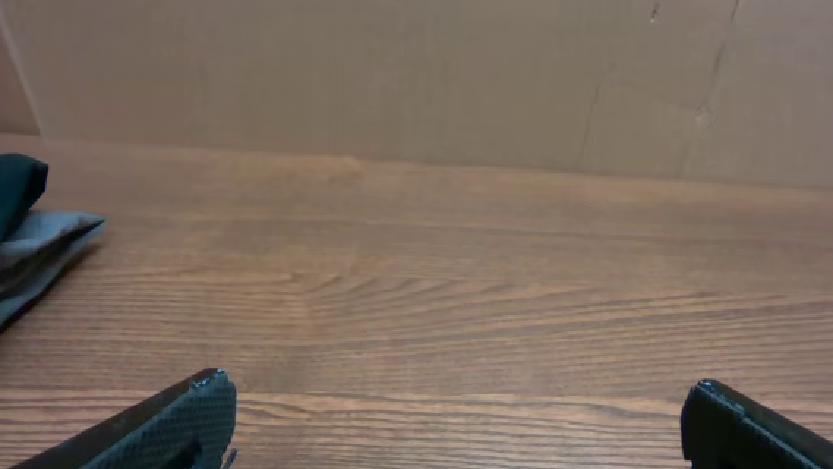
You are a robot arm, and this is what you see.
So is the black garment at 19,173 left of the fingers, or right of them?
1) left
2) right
1)
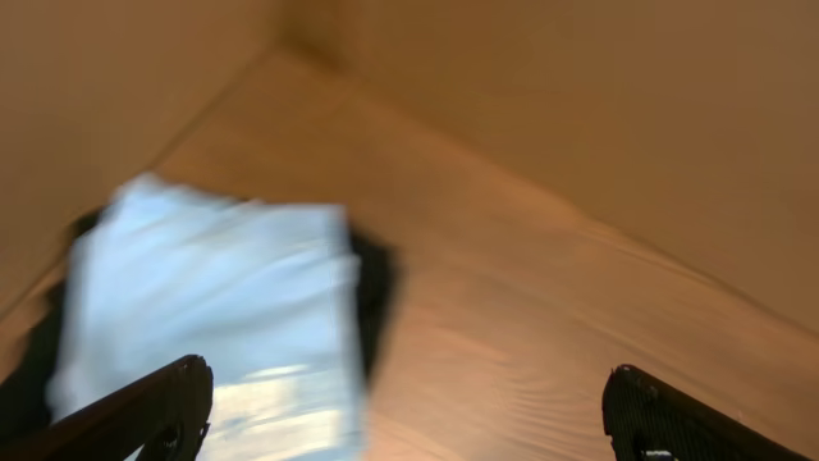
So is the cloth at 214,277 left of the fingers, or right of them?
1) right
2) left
2)
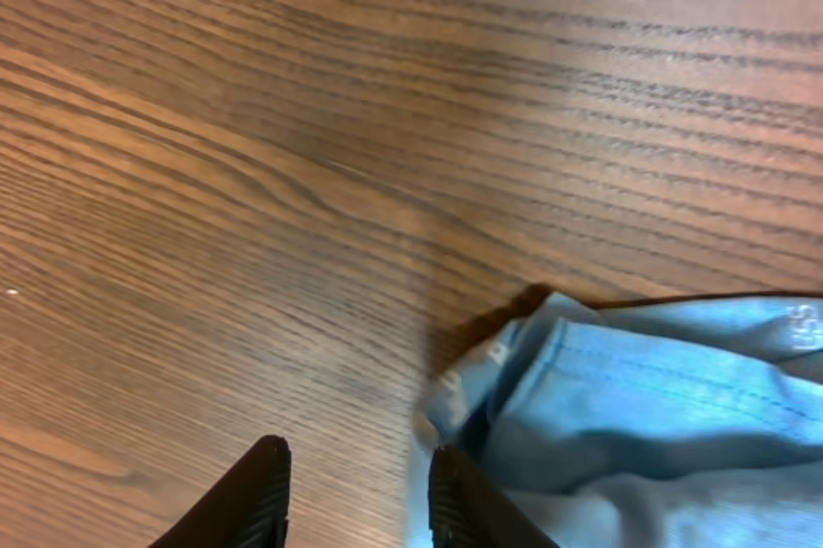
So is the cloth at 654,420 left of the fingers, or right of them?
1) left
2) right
2)
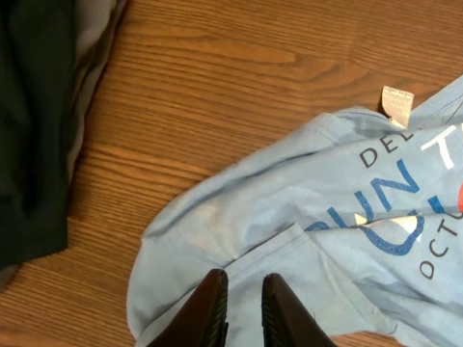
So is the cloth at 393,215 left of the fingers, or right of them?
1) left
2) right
2)
